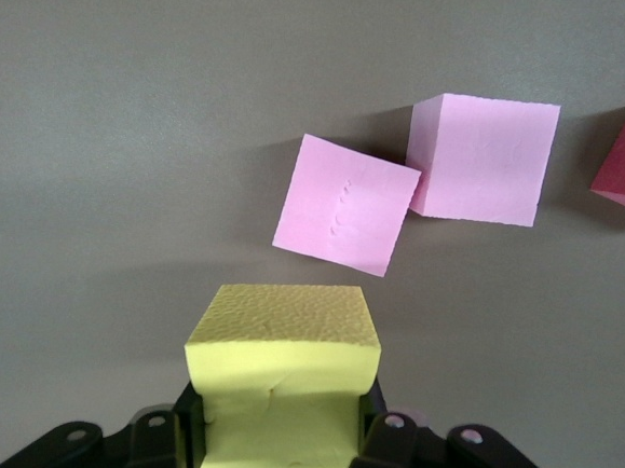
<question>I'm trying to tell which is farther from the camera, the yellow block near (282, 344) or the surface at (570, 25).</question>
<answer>The surface at (570, 25).</answer>
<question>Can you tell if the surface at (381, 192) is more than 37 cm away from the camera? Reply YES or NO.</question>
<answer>NO.</answer>
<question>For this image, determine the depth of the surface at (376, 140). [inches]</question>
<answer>Approx. 10.6 in.</answer>
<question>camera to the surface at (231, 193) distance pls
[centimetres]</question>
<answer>Approx. 27.6 cm.</answer>
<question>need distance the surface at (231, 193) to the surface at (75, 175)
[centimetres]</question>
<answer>Approx. 10.3 cm.</answer>
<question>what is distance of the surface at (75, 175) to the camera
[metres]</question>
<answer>Approx. 0.272 m.</answer>
